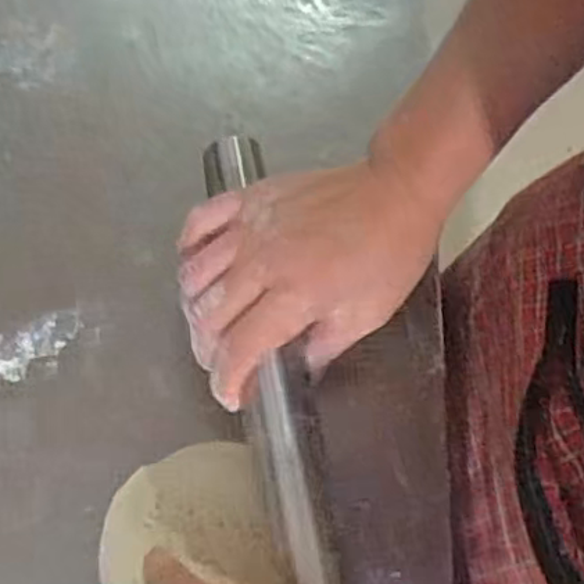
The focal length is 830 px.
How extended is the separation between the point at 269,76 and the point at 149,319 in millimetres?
176

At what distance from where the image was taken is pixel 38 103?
497 mm

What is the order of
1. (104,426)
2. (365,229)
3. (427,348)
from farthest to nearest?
(427,348), (104,426), (365,229)

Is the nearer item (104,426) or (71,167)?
(104,426)

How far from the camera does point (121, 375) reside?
1.463ft

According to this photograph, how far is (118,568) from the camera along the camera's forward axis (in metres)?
0.393

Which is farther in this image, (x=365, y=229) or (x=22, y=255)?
(x=22, y=255)

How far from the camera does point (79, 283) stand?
0.462 metres

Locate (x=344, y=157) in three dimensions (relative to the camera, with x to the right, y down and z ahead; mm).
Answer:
(32, -82, 501)

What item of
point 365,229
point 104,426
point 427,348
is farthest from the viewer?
point 427,348

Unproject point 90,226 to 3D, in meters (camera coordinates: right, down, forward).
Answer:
(-0.116, -0.038, 0.475)

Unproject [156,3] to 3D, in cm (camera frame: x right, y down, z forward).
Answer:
(-8.8, -18.6, 52.4)

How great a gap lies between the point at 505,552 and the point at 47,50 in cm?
39.4

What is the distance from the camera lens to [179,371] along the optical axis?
448 millimetres

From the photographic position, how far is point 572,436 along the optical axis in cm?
35.5

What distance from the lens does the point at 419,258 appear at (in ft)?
1.249

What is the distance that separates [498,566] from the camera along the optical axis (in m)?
0.444

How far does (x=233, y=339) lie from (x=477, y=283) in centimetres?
16.3

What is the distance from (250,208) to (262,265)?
32mm

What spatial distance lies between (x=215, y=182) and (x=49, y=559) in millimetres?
202

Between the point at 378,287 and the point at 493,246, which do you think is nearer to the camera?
the point at 378,287

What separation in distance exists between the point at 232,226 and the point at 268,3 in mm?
220

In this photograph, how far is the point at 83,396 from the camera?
44.0cm
